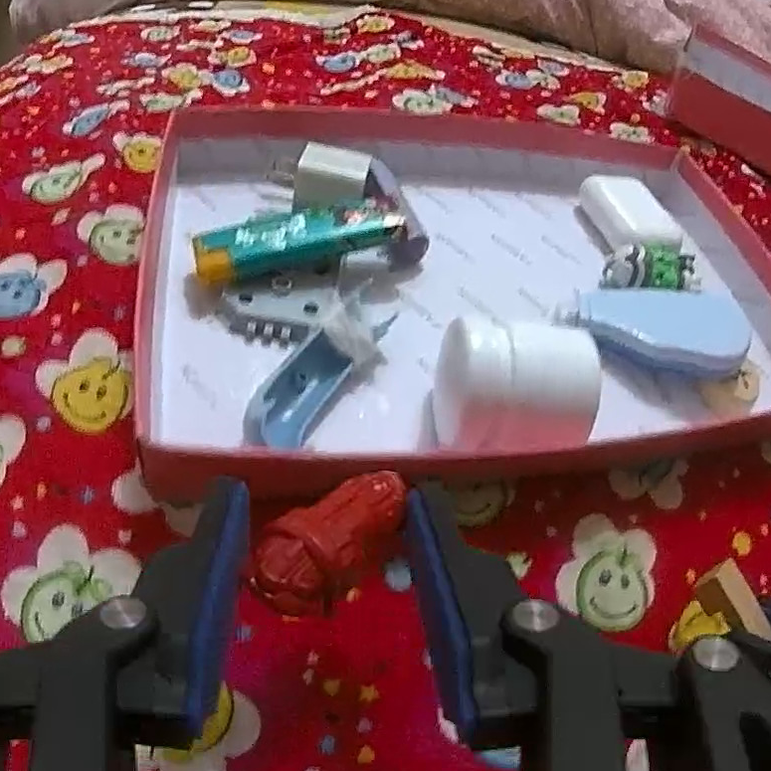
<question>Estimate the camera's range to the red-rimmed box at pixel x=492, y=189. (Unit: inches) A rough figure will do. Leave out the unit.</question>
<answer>11</answer>
